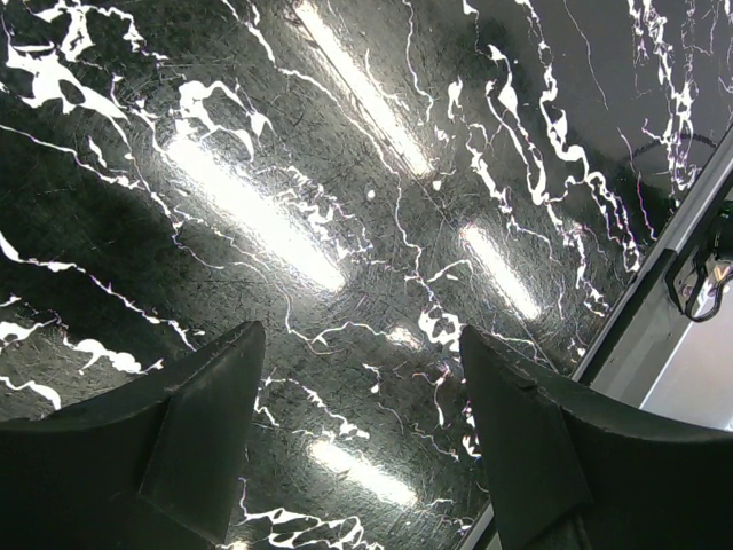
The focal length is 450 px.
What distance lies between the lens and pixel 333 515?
302 millimetres

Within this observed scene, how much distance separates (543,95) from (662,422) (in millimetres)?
293

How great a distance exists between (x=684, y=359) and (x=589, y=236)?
0.307 m

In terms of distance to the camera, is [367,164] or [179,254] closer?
[179,254]

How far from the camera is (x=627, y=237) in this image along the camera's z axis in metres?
0.421

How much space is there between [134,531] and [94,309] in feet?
0.487

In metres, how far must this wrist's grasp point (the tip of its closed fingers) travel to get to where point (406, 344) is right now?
0.154

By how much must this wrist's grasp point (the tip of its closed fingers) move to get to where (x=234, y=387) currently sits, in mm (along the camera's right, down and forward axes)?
(-33, 9, -32)

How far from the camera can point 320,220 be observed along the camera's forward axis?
0.242m

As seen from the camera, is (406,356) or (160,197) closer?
(160,197)

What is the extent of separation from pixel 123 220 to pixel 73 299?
39 millimetres

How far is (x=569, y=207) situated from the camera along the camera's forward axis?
36.0cm

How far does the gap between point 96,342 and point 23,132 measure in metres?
0.089

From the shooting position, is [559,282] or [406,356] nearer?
[406,356]

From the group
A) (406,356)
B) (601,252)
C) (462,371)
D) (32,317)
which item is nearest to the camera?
(32,317)

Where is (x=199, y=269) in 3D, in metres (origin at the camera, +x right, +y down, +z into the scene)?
(-0.081, -0.005, 0.214)

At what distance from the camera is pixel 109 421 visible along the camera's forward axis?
6.8cm

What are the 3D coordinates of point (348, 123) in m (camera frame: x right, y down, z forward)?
(-0.010, -0.083, 0.237)

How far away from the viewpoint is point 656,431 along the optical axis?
0.065 meters

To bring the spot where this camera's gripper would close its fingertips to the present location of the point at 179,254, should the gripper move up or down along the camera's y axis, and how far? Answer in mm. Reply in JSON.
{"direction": "up", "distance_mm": 31}

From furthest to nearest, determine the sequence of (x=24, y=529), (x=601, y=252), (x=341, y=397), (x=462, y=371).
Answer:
(x=601, y=252) > (x=462, y=371) > (x=341, y=397) > (x=24, y=529)

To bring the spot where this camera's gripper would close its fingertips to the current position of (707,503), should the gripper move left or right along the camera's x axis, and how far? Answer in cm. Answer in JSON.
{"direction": "right", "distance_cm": 3.8}

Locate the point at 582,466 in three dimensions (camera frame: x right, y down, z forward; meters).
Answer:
(0.032, 0.028, 0.067)

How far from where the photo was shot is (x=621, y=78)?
35.6 cm

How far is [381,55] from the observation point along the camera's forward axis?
0.238 meters

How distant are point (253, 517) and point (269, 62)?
0.253 meters

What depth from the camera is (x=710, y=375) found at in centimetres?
63.0
